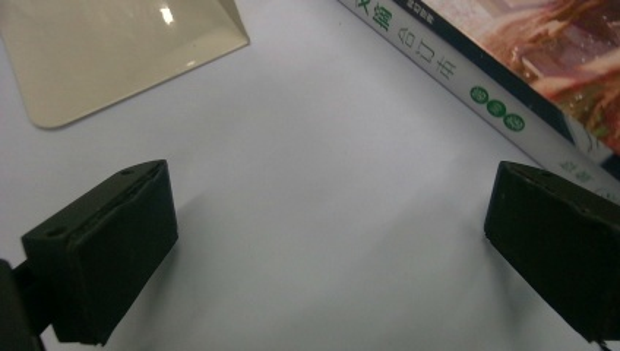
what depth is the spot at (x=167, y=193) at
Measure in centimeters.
8.3 centimeters
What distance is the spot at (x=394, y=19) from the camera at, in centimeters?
12.2 centimeters
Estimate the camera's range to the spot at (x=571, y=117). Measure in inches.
3.5 inches
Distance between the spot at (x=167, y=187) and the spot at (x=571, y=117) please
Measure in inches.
4.5 inches
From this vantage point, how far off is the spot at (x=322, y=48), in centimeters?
13.2 centimeters
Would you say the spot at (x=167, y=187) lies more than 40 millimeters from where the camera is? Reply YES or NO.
YES
